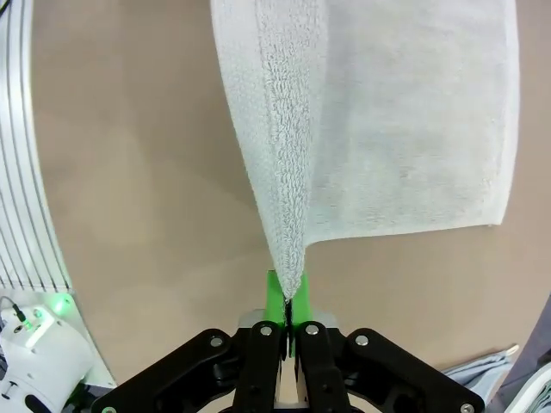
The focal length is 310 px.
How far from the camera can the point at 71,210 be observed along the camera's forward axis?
9.06 inches

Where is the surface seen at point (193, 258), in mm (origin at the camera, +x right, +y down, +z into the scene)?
(-70, 37, 252)

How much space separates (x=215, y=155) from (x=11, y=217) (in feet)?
1.344

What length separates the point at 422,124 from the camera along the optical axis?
220 mm

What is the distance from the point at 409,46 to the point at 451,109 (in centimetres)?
6.1

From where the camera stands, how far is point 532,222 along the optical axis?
26.3 centimetres

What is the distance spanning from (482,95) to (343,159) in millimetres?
139

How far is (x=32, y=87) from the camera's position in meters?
0.187

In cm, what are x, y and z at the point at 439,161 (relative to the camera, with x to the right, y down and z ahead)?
(13.4, -4.3, 23.2)

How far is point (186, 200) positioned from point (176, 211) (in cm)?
1.2

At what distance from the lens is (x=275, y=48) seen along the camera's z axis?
0.361 ft

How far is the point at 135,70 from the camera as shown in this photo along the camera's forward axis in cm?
19.4

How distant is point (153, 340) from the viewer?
285 millimetres

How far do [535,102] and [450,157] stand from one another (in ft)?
0.411

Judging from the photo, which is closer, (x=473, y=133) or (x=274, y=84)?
(x=274, y=84)

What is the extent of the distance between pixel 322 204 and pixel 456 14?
197 mm

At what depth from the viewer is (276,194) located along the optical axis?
12.5cm

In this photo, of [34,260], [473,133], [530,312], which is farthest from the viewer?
[34,260]

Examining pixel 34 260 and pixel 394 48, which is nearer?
pixel 394 48

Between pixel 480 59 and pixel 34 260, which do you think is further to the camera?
pixel 34 260

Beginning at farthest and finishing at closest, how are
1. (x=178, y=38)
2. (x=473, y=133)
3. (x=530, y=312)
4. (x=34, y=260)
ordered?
(x=34, y=260), (x=530, y=312), (x=473, y=133), (x=178, y=38)

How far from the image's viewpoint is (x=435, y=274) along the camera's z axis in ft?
0.901

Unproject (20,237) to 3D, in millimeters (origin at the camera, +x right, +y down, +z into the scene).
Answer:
(-416, 38, 381)
